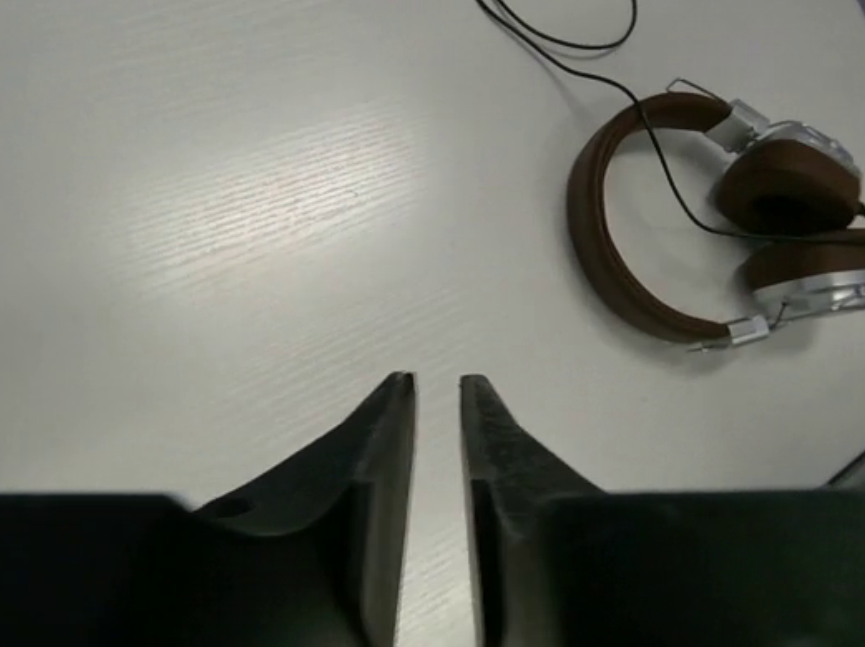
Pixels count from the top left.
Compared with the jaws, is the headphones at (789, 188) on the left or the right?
Right.
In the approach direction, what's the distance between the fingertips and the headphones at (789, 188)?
Approx. 21.3 centimetres.
